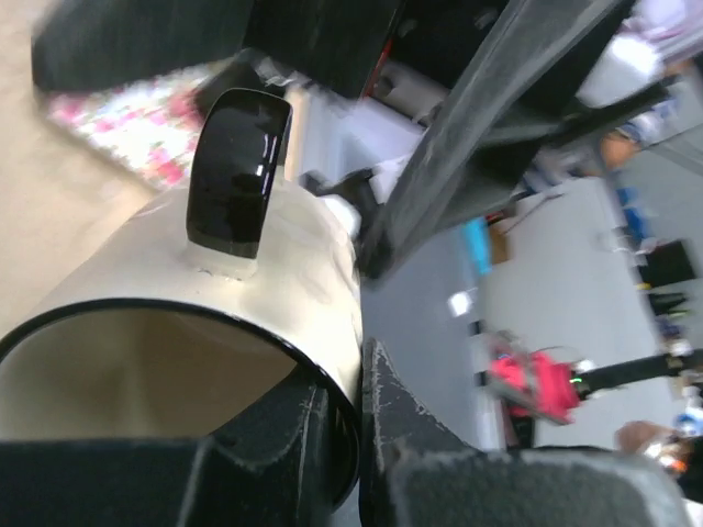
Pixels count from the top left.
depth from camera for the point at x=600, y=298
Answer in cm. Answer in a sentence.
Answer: I'd estimate 247.5 cm.
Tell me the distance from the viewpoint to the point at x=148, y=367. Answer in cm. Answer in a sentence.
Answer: That's 14.9 cm.
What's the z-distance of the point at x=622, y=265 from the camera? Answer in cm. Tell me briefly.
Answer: Estimated at 246.4 cm.
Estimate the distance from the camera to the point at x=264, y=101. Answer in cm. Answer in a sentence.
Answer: I'd say 10.5 cm.
